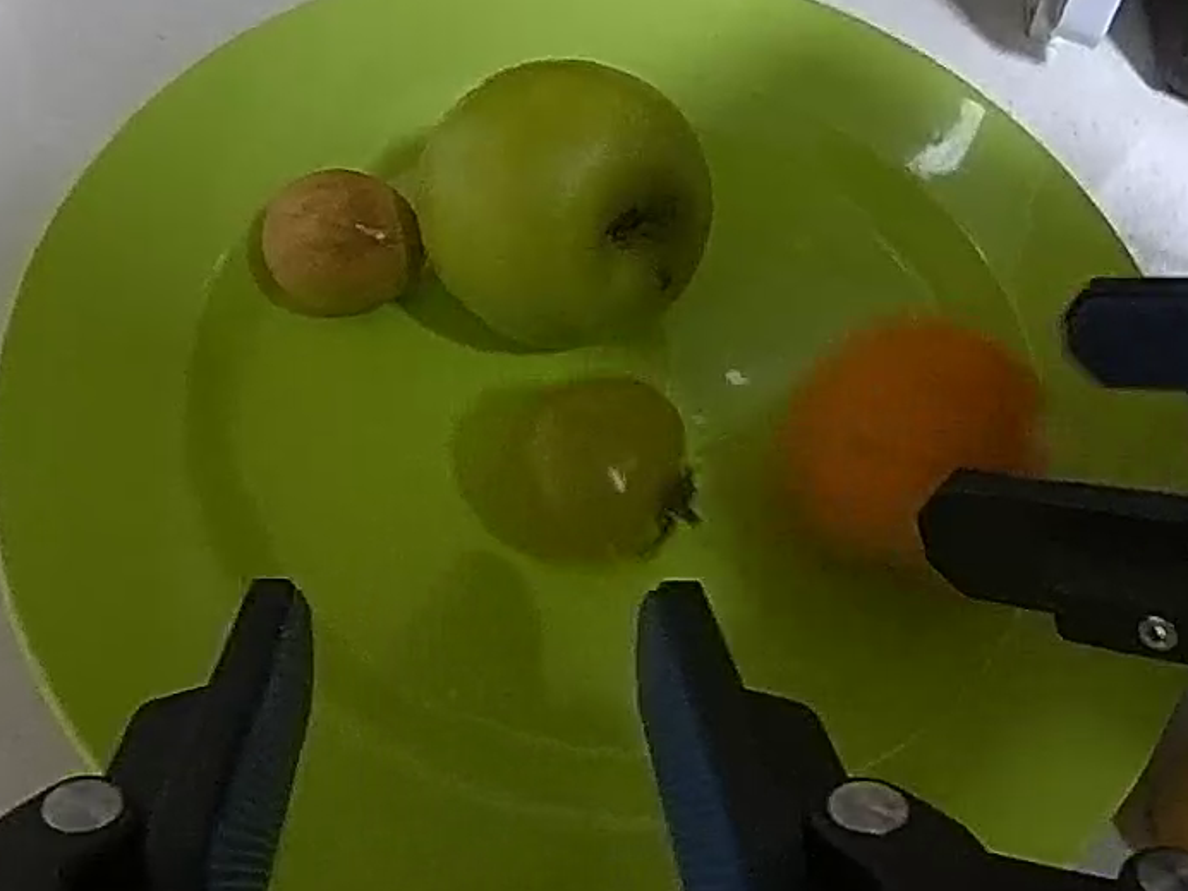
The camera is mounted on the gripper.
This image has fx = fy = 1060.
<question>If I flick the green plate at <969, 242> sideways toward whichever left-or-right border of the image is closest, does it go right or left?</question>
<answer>right</answer>
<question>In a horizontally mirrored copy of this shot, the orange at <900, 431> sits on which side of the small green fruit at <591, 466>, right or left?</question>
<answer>left</answer>
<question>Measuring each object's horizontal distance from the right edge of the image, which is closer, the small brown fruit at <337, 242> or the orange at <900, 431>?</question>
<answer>the orange</answer>
